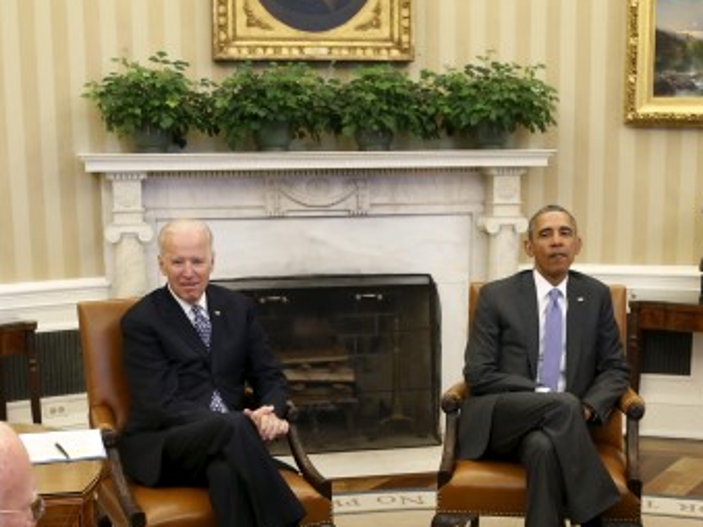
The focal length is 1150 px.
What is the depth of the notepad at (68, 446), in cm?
379.9
